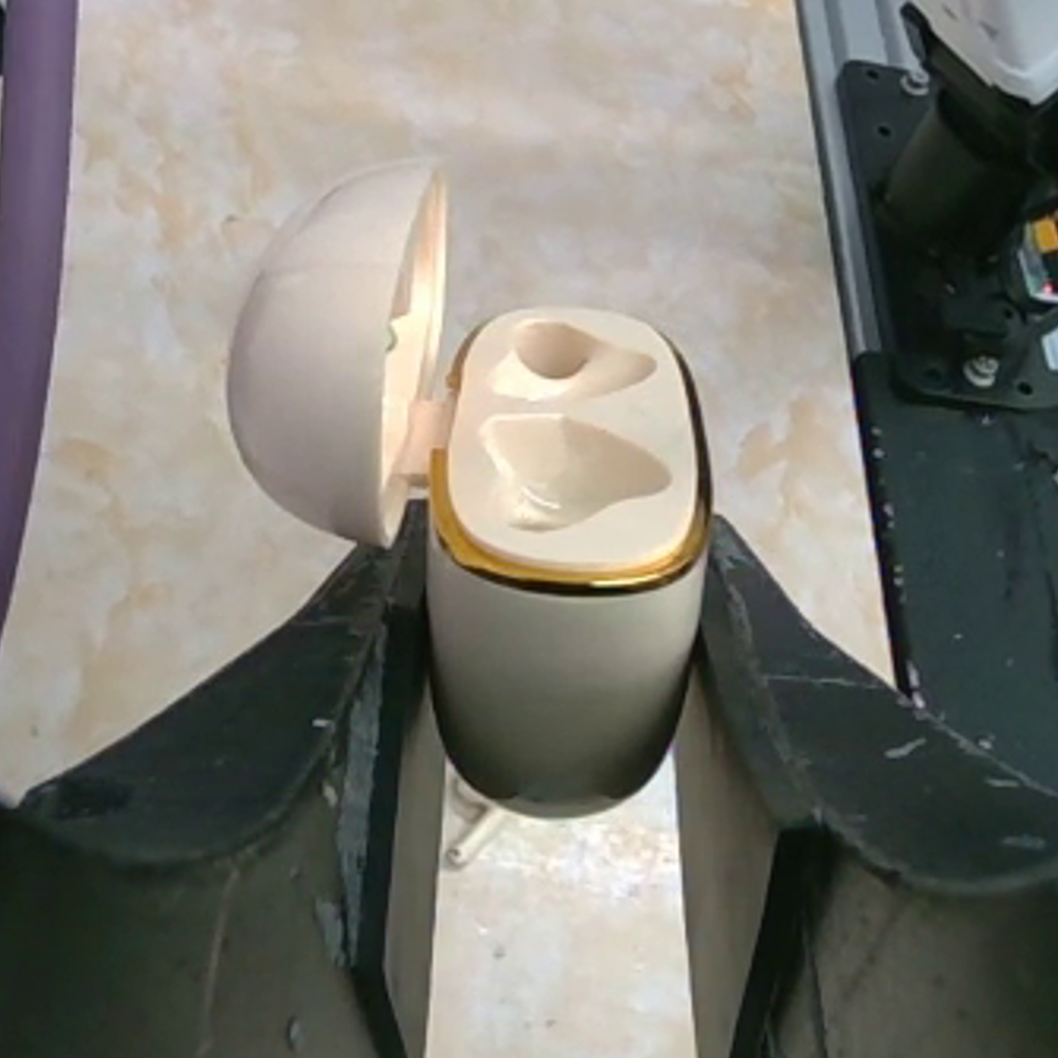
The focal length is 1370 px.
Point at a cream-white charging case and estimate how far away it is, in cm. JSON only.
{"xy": [547, 443], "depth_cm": 11.6}
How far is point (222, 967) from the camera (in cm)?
5.0
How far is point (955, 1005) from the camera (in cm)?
4.6
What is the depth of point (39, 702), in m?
0.387
